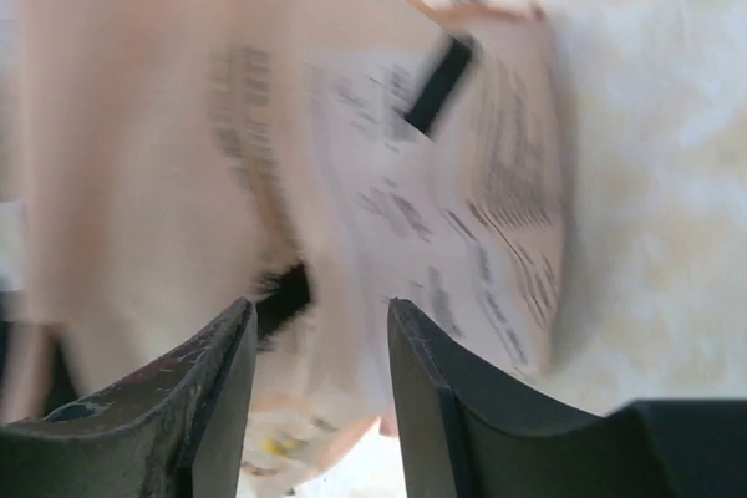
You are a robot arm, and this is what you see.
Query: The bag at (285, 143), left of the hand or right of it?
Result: Left, no doubt.
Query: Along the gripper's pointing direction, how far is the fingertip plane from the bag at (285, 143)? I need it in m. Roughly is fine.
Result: About 0.06 m, forward only.
